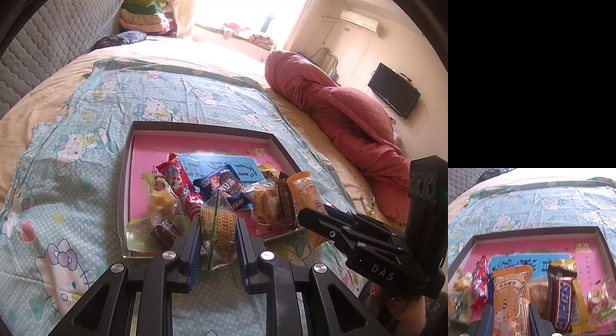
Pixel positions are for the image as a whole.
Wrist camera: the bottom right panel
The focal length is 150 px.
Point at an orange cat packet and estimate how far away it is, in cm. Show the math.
Position in the image: (510, 308)
Endpoints: (493, 311), (528, 311)
Span in pixels = 528 - 493 = 35 px
True span ≈ 2.6 cm
Distance from the camera = focal length * true span / span in pixels = 150 * 2.6 / 35 = 11.1 cm
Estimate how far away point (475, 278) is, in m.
0.26
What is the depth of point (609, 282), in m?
0.17
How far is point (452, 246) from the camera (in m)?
0.42
